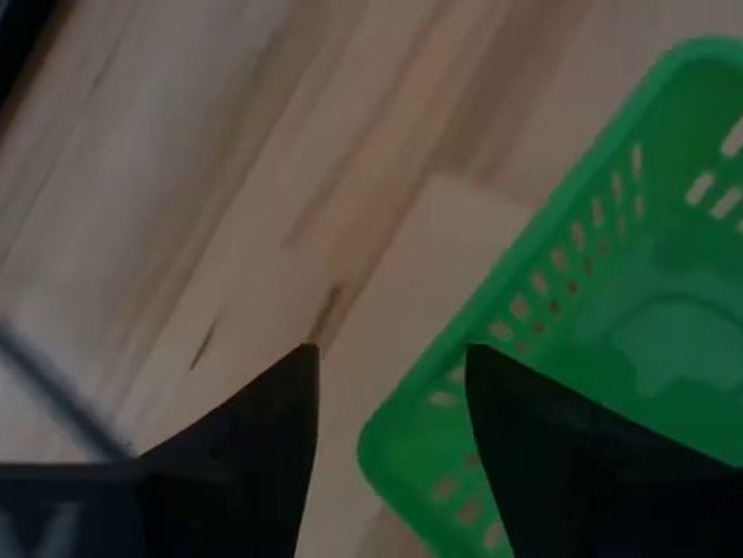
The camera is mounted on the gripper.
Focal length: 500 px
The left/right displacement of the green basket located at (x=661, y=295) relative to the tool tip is 8.1 centimeters right.
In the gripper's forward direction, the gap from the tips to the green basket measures 4.1 centimeters.
